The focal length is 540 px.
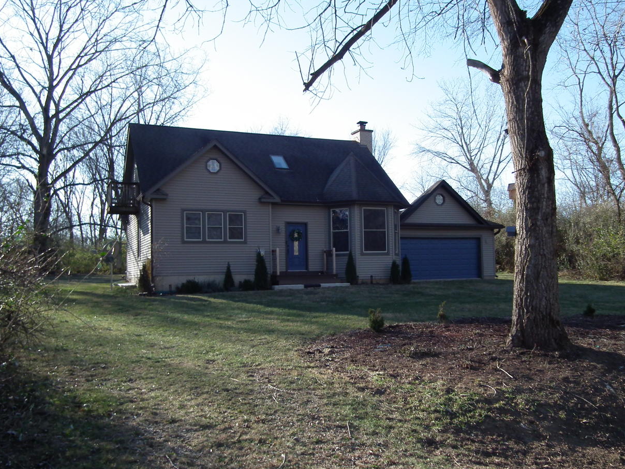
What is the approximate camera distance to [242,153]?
21.0m

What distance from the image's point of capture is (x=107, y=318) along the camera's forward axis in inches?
440

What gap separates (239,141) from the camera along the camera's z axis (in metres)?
21.6

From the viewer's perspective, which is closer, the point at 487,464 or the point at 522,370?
the point at 487,464

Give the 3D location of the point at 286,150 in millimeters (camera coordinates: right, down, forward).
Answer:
(-1068, -3465, 22121)

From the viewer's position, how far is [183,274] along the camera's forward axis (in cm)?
1750

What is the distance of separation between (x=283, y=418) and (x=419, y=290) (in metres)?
12.9

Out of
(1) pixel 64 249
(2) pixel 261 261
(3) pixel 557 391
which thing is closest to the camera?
(3) pixel 557 391

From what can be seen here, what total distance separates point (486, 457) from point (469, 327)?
429 centimetres

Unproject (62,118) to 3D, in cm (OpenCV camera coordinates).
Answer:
(-1158, -540, 2537)

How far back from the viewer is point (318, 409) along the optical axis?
528 centimetres

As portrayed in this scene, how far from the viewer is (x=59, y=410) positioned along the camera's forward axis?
191 inches

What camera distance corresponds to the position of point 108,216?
35278mm

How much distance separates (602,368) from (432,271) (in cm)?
1579

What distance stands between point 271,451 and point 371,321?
4.41 m

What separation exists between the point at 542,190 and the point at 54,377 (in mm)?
6213

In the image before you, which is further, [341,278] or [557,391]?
[341,278]

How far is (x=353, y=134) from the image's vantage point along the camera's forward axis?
80.9 ft

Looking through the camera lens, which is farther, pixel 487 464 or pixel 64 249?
pixel 64 249

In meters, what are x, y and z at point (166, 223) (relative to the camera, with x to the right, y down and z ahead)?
(-4.65, -0.36, 17.31)

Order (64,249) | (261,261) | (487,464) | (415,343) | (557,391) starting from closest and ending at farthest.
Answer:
(487,464), (557,391), (415,343), (64,249), (261,261)

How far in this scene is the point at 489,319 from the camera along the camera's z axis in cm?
993

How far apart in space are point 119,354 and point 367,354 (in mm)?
3328
